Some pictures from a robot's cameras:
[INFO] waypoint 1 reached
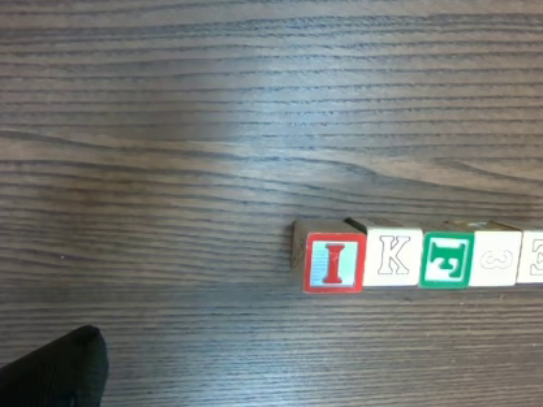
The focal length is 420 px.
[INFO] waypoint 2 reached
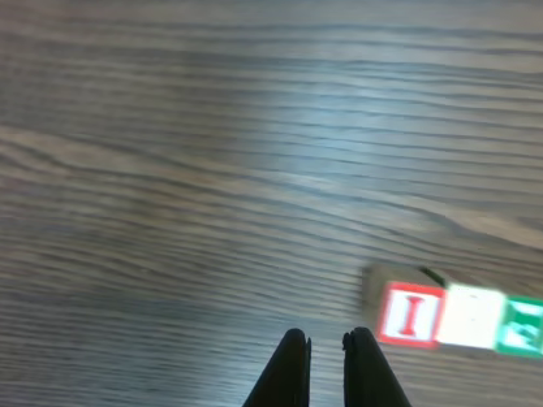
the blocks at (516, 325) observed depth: 0.194 m
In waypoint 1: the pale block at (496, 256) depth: 0.213 m
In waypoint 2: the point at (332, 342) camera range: 0.223 m
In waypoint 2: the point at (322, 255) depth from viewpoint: 0.216 m
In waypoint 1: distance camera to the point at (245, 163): 0.219 m
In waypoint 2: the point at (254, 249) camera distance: 0.214 m
